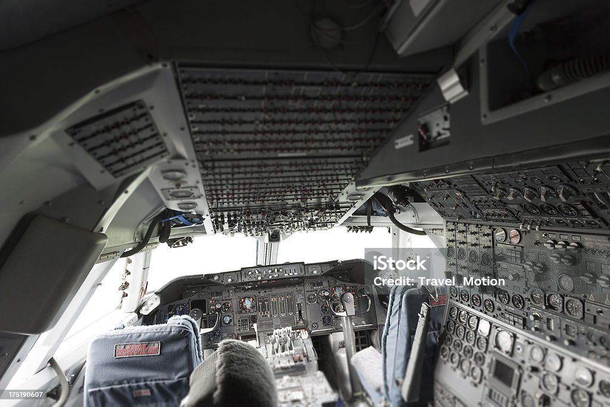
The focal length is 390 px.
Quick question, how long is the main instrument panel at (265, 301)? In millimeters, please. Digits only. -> 1757
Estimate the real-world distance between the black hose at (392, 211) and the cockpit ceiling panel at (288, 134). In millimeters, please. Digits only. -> 1086
